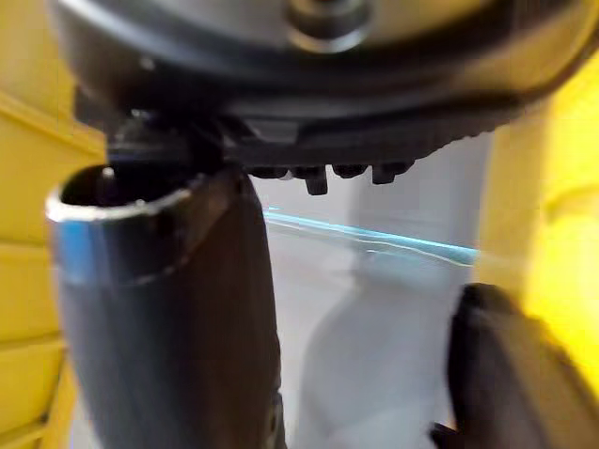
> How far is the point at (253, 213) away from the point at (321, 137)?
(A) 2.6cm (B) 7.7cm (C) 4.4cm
A
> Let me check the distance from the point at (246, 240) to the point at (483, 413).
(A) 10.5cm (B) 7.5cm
B
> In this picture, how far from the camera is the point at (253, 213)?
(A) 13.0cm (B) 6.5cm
B
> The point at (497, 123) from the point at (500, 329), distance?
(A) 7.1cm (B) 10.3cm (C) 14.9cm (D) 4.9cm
D
